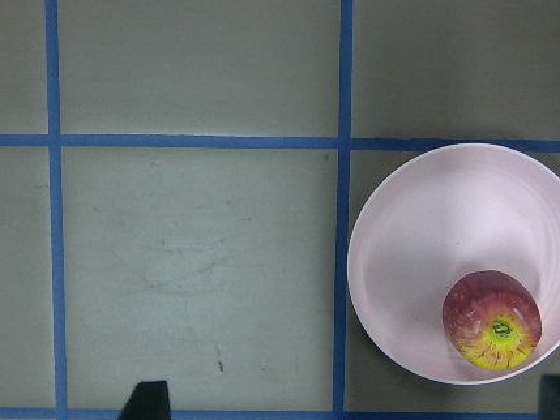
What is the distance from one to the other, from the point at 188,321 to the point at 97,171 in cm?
15.0

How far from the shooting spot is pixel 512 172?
0.486 m

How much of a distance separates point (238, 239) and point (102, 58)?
188 mm

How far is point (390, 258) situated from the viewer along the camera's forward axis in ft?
1.677

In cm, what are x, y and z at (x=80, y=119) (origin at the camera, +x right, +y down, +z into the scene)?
(-16.6, -7.6, 50.6)

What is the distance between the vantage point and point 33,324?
1.761 feet

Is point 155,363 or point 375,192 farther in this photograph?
point 155,363

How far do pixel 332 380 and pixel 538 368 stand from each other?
0.592 ft

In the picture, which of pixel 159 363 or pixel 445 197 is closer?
pixel 445 197

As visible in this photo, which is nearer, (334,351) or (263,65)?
(263,65)

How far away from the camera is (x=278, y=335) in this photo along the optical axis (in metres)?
0.532

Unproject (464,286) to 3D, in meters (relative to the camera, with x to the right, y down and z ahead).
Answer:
(0.144, 0.060, 0.472)

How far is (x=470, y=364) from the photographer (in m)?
0.513

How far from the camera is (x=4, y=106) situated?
505 mm

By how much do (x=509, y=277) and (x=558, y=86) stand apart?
16.2 centimetres

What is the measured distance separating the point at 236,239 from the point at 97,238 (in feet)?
0.389

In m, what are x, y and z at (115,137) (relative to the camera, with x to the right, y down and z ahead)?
(-0.137, -0.061, 0.506)

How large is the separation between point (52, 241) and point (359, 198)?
0.863 ft

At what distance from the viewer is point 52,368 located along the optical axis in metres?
0.543

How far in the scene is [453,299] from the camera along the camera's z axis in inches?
18.61

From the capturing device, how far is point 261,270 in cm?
52.2
